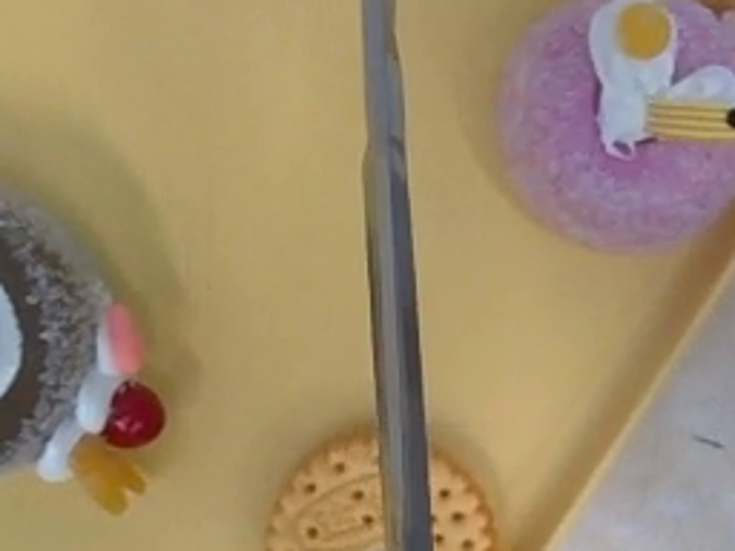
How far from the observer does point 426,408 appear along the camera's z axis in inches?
10.73

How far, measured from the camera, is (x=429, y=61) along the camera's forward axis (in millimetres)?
275

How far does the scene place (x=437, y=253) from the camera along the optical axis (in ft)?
0.897

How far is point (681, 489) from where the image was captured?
0.884 feet

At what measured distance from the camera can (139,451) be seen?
27.8 cm

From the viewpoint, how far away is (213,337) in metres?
0.277

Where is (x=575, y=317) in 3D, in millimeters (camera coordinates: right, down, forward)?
(46, 9, 270)

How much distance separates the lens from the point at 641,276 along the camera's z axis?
0.269 meters

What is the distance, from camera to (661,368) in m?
0.267

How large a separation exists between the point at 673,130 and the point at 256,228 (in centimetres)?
9.2

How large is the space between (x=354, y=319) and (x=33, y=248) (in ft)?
0.215

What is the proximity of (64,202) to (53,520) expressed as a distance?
0.222ft

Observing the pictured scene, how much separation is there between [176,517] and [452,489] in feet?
0.200

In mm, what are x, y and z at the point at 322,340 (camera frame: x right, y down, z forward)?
(-8, 14, 275)

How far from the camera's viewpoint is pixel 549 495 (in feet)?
0.885

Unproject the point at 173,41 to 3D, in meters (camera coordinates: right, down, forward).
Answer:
(-0.038, -0.048, 0.280)

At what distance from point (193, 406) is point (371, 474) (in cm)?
4.2

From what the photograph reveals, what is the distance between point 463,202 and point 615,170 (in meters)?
0.041
